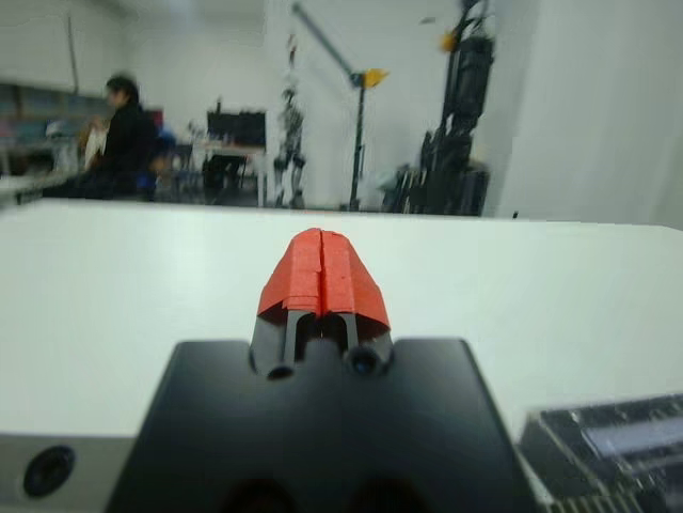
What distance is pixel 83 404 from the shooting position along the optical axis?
17.1 centimetres

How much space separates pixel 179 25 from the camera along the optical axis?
11.910 ft

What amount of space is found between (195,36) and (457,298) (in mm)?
4559

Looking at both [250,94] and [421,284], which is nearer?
[421,284]

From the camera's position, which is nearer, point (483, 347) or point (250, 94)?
point (483, 347)

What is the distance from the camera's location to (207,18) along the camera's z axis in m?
3.566

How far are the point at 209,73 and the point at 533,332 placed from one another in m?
4.483

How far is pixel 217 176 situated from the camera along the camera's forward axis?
124.08 inches

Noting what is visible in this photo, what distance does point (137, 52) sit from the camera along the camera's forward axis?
3809 millimetres

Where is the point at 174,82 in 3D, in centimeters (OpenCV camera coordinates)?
(-177.5, -225.0, 387.2)

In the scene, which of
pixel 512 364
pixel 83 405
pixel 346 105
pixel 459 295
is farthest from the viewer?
pixel 346 105

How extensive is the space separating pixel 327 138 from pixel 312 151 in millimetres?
199

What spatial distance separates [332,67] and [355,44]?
298 millimetres

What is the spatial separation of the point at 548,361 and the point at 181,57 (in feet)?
15.431

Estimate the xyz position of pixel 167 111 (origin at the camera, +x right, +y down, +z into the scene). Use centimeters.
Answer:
(-192.7, -196.4, 400.5)

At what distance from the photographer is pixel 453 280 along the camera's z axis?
0.364m

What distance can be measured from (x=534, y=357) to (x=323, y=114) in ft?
11.161

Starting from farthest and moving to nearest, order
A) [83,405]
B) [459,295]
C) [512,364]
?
[459,295], [512,364], [83,405]

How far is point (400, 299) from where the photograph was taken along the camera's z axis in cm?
31.2

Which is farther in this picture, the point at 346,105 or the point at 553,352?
the point at 346,105

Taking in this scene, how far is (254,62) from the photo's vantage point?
3.676 metres

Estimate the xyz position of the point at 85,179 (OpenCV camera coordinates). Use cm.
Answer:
(-149.5, -57.1, 203.0)

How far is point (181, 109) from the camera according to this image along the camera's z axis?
3.970m
